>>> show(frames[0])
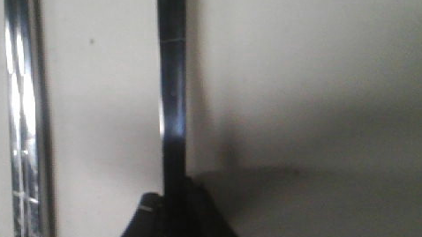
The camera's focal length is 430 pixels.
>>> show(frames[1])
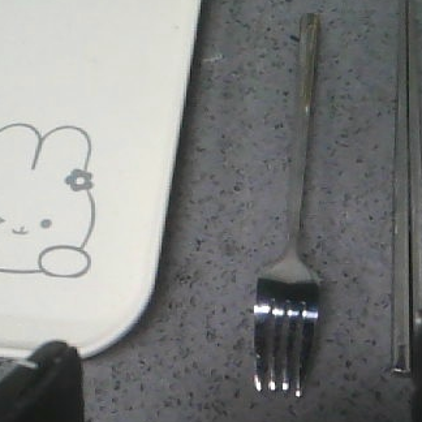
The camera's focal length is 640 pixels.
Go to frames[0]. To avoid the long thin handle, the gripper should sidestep right.
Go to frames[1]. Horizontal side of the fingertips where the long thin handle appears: right
